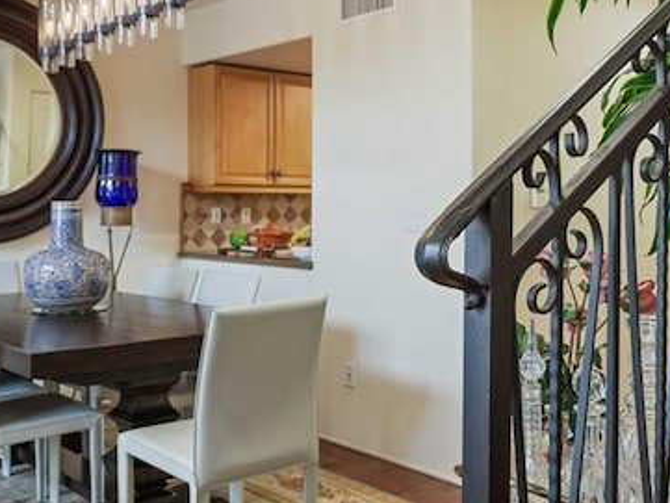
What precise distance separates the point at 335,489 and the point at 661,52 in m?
2.92

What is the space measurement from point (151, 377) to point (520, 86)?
82.2 inches

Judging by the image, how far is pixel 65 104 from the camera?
17.0 feet

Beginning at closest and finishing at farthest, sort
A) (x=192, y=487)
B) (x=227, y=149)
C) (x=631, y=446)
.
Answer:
(x=631, y=446), (x=192, y=487), (x=227, y=149)

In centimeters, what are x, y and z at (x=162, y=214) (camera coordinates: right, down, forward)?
(-113, -25, 566)

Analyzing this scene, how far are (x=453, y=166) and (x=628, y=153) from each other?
2638 millimetres

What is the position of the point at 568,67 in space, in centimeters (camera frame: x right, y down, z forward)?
(115, -90, 412)

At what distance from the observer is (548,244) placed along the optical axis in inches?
43.4

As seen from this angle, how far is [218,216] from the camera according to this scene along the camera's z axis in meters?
5.94

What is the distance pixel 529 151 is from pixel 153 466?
2377mm

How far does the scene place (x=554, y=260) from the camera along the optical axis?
112cm

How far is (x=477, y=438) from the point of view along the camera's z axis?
1075 millimetres

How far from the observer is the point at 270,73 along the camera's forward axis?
5.79 m

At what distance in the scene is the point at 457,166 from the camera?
3.77m

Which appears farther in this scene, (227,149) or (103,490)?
(227,149)

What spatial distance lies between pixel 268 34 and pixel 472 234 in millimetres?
4101

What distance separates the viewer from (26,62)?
5.13 m

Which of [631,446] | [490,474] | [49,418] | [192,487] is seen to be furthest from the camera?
[49,418]

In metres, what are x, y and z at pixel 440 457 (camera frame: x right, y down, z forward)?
(0.49, 0.94, 3.93)

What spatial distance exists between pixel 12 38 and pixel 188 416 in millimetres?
2670

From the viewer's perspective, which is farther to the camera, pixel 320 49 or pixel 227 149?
pixel 227 149

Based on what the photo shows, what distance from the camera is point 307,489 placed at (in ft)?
9.41

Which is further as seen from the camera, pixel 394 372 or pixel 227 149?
pixel 227 149
